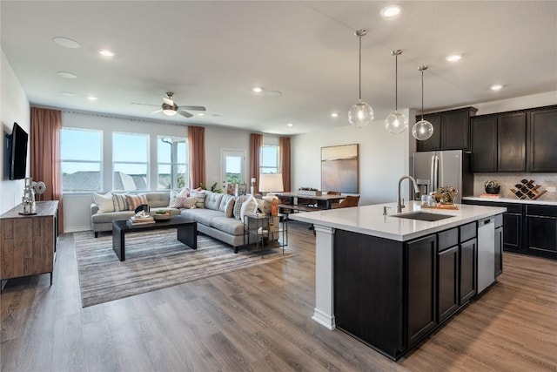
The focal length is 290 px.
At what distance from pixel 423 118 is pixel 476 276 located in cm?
390

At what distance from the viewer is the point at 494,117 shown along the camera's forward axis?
5.05 m

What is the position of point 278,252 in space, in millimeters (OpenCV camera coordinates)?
(7, 1085, 4730)

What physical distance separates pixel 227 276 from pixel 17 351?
197cm

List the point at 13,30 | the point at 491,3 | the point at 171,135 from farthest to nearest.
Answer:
the point at 171,135 > the point at 13,30 > the point at 491,3

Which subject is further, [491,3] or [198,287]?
[198,287]

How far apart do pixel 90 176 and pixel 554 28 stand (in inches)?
315

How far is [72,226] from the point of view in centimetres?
630

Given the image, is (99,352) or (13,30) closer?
(99,352)

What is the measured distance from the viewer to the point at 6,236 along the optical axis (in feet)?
10.2

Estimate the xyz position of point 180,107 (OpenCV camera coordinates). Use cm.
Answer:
(-162, -129, 476)

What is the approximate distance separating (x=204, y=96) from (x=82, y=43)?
2.16 metres

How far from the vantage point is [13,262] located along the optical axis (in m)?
3.14

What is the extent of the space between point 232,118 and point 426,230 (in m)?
5.76

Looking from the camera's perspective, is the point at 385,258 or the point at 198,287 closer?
the point at 385,258

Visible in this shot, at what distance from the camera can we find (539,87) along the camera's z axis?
4.50 metres

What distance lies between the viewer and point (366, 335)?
215cm

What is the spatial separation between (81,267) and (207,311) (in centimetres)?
239

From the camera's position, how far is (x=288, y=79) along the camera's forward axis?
13.6 feet

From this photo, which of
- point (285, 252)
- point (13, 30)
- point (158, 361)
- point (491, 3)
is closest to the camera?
point (158, 361)

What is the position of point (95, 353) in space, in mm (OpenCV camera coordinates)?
(-1296, 1182, 2039)

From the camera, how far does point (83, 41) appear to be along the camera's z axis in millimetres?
2955

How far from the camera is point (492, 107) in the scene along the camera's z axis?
17.5ft
